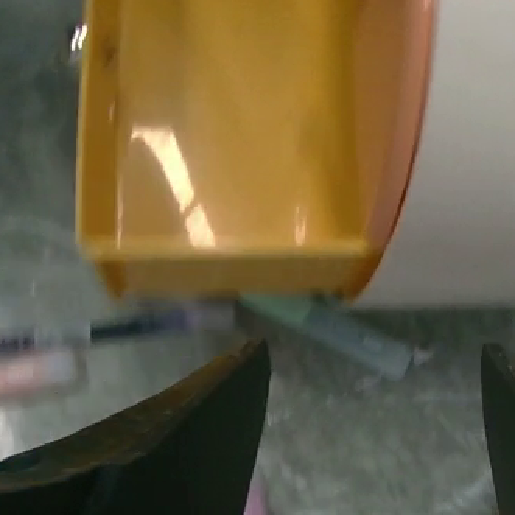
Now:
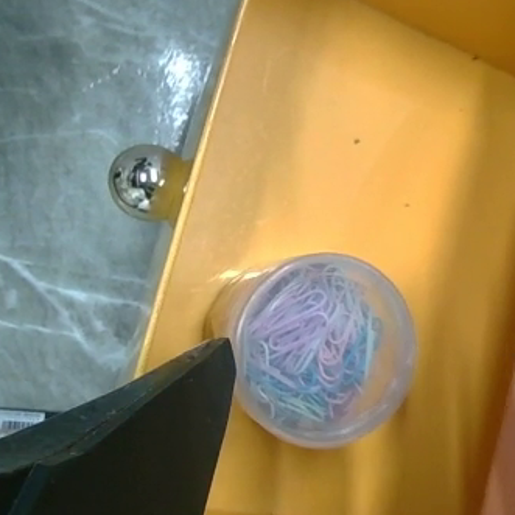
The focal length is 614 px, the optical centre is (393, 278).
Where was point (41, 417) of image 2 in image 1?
[87, 327]
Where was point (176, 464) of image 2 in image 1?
on the gripper
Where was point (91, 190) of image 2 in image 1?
hidden
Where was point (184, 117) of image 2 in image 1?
hidden
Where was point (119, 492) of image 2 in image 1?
on the gripper
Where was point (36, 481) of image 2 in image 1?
on the gripper
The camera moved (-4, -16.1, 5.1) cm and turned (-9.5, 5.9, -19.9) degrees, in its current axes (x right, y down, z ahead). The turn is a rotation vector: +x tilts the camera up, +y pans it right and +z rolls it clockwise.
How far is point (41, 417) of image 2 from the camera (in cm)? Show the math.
Match in image 1: (87, 327)
Lens distortion: small
Without the rotation = (87, 327) rotated by (9.5, -5.9, 19.9) degrees = (19, 100)
Shift in y = 100 − 417 = -317 px
Pixels from centre = 100 − 278 = -178 px
Depth = (focal length × move down − pixels from centre × move ahead) / shift = (614 × (-16.1) − (-178) × 5.1) / (-317) = (-9885.4 − (-907.8)) / (-317) = -8977.6 / (-317) = 28.3 cm
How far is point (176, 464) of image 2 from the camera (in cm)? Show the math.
Match in image 1: it moves with the camera, so can't triangulate
Estimated depth ≈ 11.3 cm
